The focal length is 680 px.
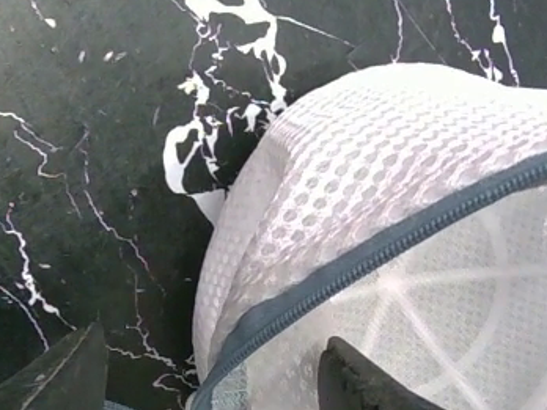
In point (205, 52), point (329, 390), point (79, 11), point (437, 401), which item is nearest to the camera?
point (329, 390)

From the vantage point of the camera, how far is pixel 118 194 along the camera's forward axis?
0.633 feet

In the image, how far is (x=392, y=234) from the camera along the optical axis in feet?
0.45

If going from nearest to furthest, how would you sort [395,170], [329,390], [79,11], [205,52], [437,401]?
[329,390] < [395,170] < [79,11] < [205,52] < [437,401]

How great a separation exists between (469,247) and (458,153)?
0.383 ft

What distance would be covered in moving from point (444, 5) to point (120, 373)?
0.17m

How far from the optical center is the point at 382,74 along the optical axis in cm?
22.4

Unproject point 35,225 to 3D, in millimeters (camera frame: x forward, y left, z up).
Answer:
(179, 64, -6)

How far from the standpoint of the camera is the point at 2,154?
0.565 feet

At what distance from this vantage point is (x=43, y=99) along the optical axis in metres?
0.18

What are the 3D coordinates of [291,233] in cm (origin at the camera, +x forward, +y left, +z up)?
(14.9, -0.4, -0.6)

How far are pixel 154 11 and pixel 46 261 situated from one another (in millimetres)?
76

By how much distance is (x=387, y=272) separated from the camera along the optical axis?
256mm

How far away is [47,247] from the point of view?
182mm

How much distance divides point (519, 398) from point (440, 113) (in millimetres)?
143

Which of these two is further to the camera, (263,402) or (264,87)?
(264,87)

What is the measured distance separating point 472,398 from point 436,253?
2.29 inches

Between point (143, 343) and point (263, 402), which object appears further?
point (143, 343)

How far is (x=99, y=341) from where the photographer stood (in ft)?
0.49

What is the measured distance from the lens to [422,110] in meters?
0.17

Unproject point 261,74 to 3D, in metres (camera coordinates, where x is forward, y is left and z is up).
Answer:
(0.217, 0.004, 0.040)

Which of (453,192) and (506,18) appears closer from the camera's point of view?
(453,192)

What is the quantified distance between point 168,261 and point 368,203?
7.9cm
